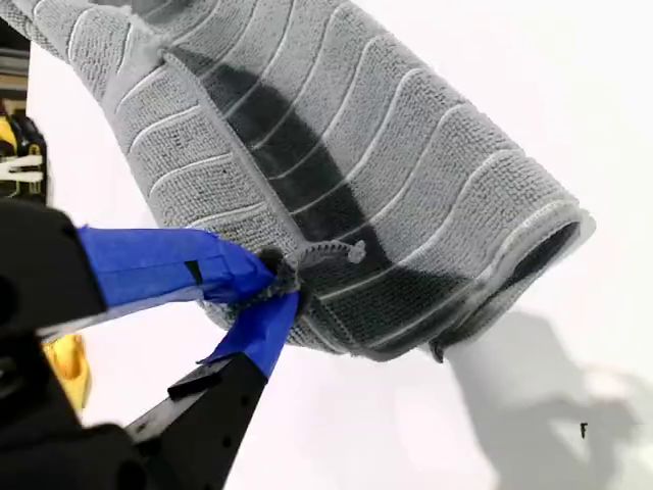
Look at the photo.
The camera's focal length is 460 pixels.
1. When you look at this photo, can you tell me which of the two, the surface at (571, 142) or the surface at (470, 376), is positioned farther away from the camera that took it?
The surface at (470, 376).
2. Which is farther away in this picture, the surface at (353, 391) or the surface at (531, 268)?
The surface at (353, 391).
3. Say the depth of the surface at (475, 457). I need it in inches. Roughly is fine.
7in.
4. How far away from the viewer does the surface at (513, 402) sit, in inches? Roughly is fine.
7in.
